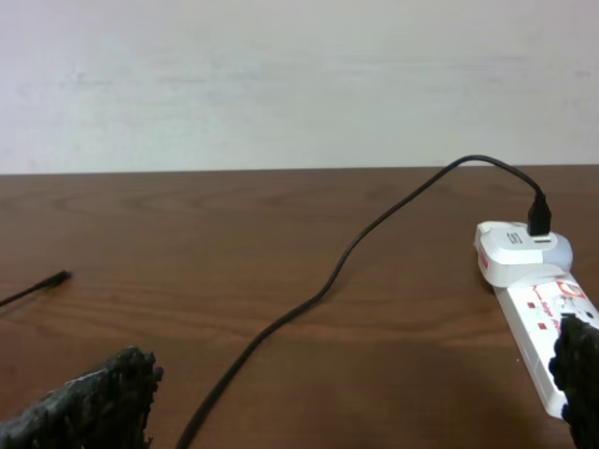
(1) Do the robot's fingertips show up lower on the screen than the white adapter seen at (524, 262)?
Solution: Yes.
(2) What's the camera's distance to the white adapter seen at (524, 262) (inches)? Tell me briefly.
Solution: Close to 12.3 inches.
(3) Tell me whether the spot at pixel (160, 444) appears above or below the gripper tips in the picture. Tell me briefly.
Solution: The spot at pixel (160, 444) appears below the gripper tips in the picture.
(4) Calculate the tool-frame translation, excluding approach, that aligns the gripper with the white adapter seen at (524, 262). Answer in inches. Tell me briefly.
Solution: The gripper should go 5.7 inches right and 3.4 inches down.
